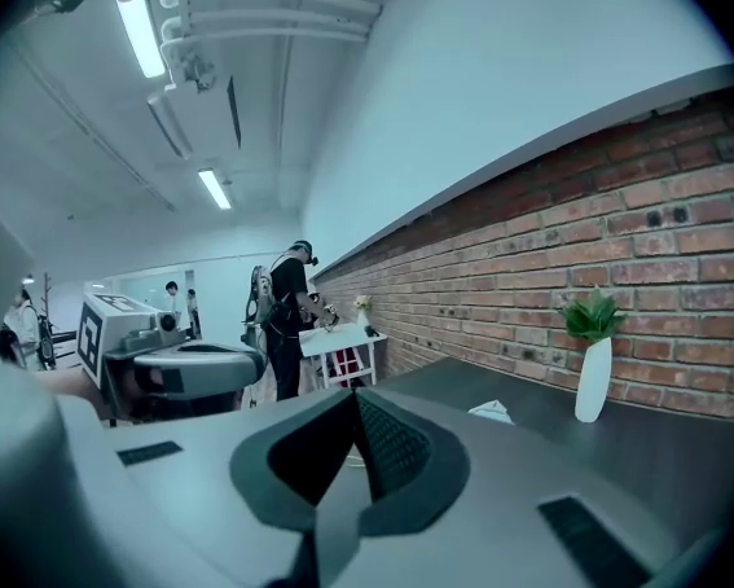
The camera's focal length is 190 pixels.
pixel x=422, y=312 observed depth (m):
1.0
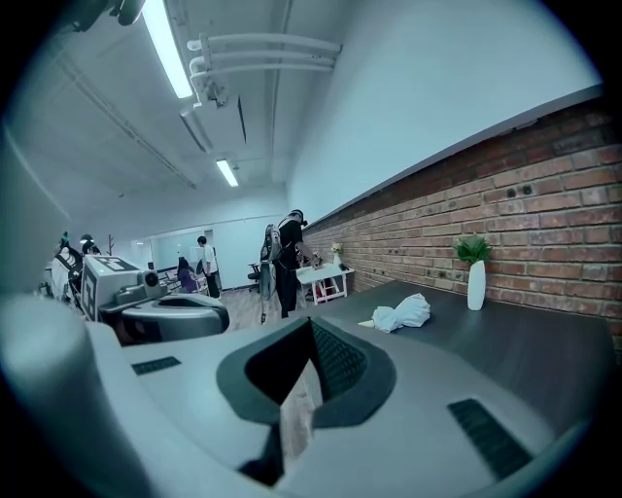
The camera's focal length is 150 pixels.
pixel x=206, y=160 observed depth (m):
2.8
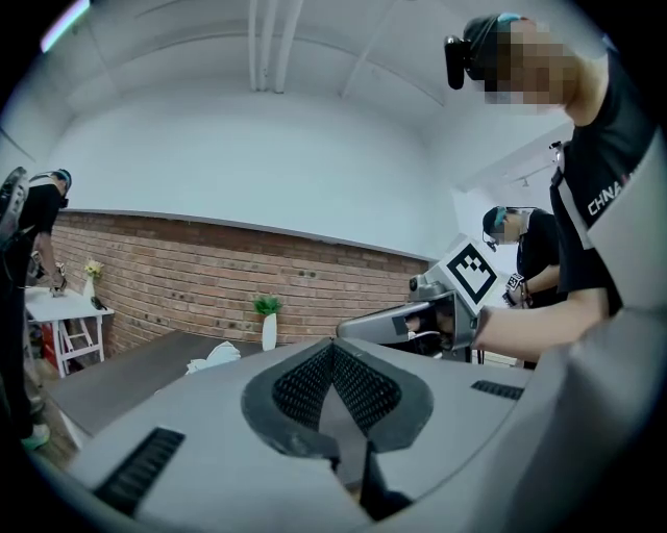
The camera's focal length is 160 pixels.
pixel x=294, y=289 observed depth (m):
1.0
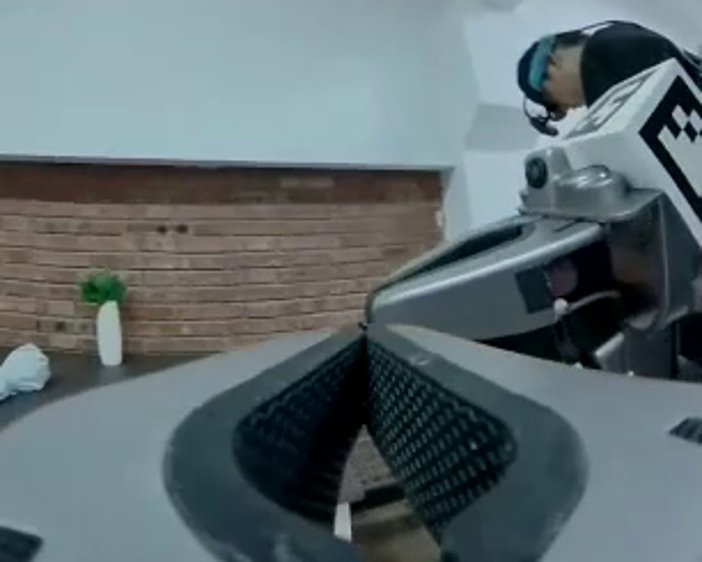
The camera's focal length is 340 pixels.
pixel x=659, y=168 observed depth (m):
0.1
